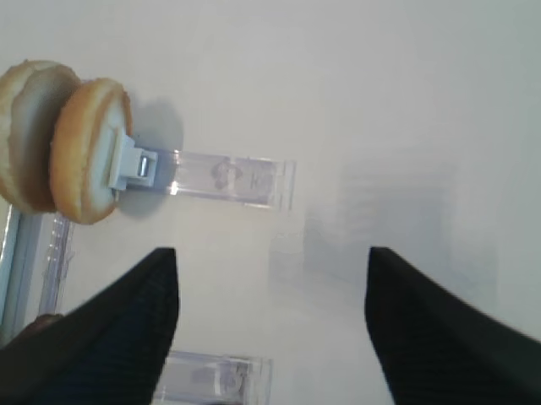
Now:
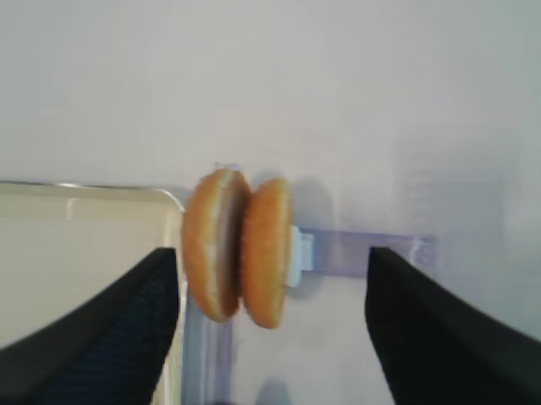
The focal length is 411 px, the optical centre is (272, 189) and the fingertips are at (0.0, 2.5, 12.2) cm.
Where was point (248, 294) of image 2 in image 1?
[52, 179]
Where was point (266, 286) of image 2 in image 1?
[67, 169]
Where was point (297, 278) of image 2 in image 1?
[117, 179]
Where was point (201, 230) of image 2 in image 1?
out of view
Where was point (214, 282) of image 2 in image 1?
[6, 156]
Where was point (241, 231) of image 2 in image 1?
[56, 119]
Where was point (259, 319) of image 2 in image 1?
[63, 207]
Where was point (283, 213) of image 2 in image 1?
[97, 101]
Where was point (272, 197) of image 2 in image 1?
[91, 87]
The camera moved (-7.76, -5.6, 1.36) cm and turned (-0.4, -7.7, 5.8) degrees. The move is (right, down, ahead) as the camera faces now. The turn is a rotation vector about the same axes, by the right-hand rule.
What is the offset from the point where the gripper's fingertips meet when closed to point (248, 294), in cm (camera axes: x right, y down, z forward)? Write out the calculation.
Match in image 1: (52, 179)
Lens distortion: small
Corrected for the turn = (52, 179) rotated by (0.4, 7.7, -5.8) degrees = (119, 195)
Disparity in x = 119 − 248 = -129 px
Pixels from centre = 119 − 272 = -153 px
Depth = (focal length × move right − pixels from centre × move ahead) ÷ disparity = (411 × (-7.76) − (-153) × 1.36) ÷ (-129) = (-3189.36 − (-208.08)) ÷ (-129) = -2981.28 ÷ (-129) = 23.1 cm
Right of the camera = (x − centre x) × depth ÷ focal length = (248 − 272) × 23.1 ÷ 411 = -1.3 cm
Down from the camera = (y − centre y) × depth ÷ focal length = (294 − 189) × 23.1 ÷ 411 = 5.9 cm
From the fingertips = (right, down, depth) − fingertips = (-1.3, 5.9, 23.1) − (0.0, 2.5, 12.2) = (-1.3, 3.4, 10.9) cm
Between the fingers? no
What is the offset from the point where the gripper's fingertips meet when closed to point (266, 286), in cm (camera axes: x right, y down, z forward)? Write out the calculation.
Match in image 1: (67, 169)
Lens distortion: small
Corrected for the turn = (67, 169) rotated by (0.4, 7.7, -5.8) degrees = (131, 184)
Disparity in x = 131 − 266 = -135 px
Pixels from centre = 131 − 272 = -141 px
Depth = (focal length × move right − pixels from centre × move ahead) ÷ disparity = (411 × (-7.76) − (-141) × 1.36) ÷ (-135) = (-3189.36 − (-191.76)) ÷ (-135) = -2997.6 ÷ (-135) = 22.2 cm
Right of the camera = (x − centre x) × depth ÷ focal length = (266 − 272) × 22.2 ÷ 411 = -0.3 cm
Down from the camera = (y − centre y) × depth ÷ focal length = (286 − 189) × 22.2 ÷ 411 = 5.2 cm
From the fingertips = (right, down, depth) − fingertips = (-0.3, 5.2, 22.2) − (0.0, 2.5, 12.2) = (-0.3, 2.7, 10.0) cm
Between the fingers? no
